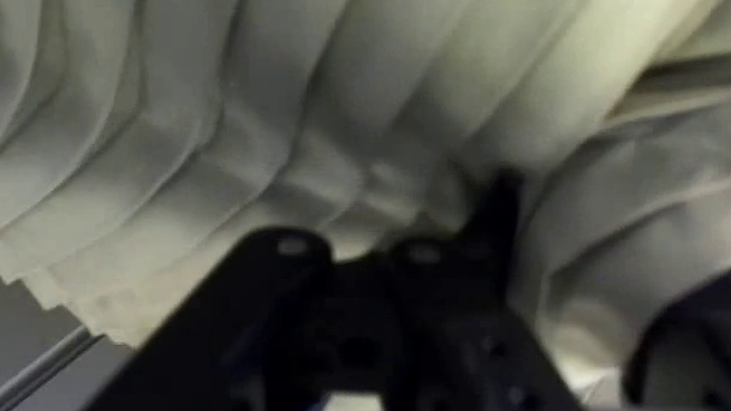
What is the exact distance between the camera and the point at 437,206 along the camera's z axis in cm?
14.8

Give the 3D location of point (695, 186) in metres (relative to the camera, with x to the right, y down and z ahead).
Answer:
(0.046, -0.003, 0.123)

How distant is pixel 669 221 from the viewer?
0.125 metres

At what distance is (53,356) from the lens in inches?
53.70

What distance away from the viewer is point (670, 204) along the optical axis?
0.125 meters

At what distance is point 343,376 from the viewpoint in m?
0.121

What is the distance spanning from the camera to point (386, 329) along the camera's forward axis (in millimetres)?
104

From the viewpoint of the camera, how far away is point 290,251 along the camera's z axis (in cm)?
12.8

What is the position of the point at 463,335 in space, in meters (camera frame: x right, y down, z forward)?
(0.011, 0.015, 0.102)

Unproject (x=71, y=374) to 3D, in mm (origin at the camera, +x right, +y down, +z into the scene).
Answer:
(-445, 254, 1362)

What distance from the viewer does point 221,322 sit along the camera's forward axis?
0.111m

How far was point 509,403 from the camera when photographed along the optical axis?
9.1 cm
